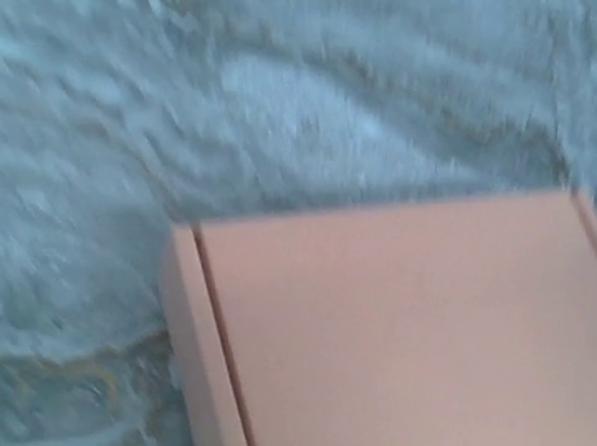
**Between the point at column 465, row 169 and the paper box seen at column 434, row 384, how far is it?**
Close to 130 millimeters.

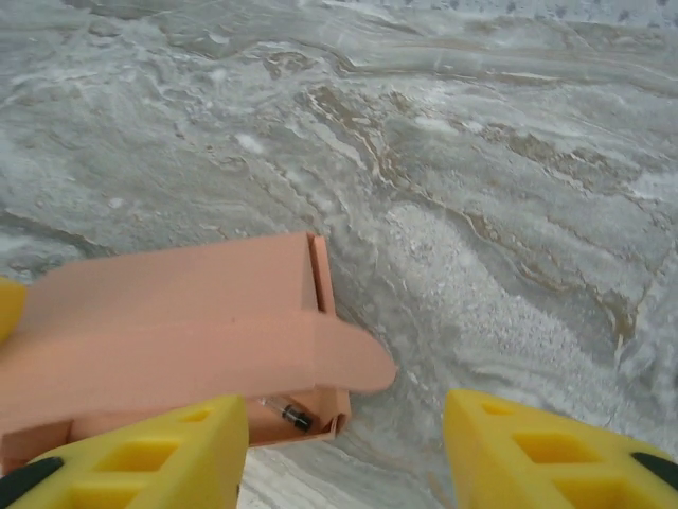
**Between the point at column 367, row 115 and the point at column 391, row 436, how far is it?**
Close to 262 millimeters.

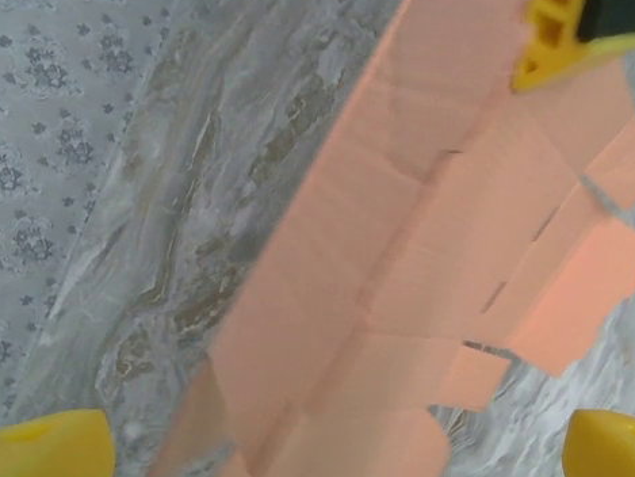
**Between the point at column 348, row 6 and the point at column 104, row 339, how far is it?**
Close to 414 millimeters.

